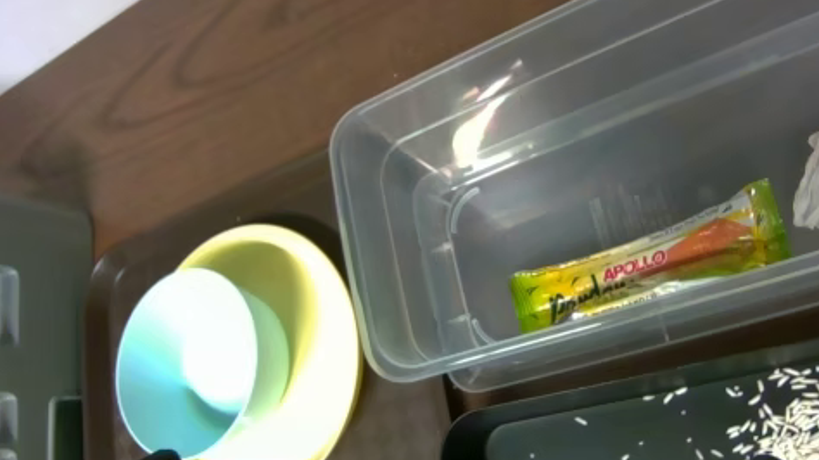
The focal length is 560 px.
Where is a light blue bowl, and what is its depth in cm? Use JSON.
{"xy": [204, 351], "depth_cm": 40.1}
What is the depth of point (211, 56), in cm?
46.3
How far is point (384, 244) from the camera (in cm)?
27.0
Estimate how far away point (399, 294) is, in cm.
27.2
